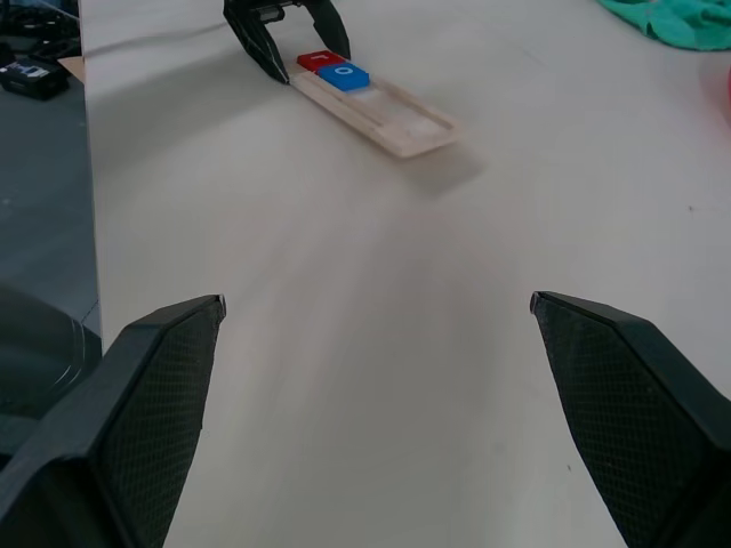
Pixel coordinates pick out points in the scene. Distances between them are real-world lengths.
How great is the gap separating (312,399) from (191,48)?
0.37 m

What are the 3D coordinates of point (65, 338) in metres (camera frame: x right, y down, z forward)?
(-0.270, 0.059, 0.409)

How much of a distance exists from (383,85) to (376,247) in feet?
0.62

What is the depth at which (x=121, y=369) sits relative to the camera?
0.06 metres

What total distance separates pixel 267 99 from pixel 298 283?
19.0 centimetres

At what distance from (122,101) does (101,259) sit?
17.8cm

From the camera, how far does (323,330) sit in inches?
8.36

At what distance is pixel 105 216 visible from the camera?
264mm

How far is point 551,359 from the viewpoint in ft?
0.32

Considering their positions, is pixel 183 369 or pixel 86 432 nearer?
pixel 86 432

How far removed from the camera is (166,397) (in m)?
0.07

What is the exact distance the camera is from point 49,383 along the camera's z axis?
1.305 feet

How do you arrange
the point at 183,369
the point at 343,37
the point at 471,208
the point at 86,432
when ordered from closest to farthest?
the point at 86,432 → the point at 183,369 → the point at 471,208 → the point at 343,37

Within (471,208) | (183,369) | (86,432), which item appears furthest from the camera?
(471,208)

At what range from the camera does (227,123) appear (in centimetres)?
33.0

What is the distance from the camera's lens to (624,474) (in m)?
0.07

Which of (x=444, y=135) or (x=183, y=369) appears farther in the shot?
(x=444, y=135)

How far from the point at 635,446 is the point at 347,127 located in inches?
12.17

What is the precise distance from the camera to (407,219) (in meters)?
0.27

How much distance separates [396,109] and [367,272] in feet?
0.57

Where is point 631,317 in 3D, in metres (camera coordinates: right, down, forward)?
(0.046, 0.007, 0.076)

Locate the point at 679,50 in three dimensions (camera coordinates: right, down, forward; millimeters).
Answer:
(320, -224, 445)
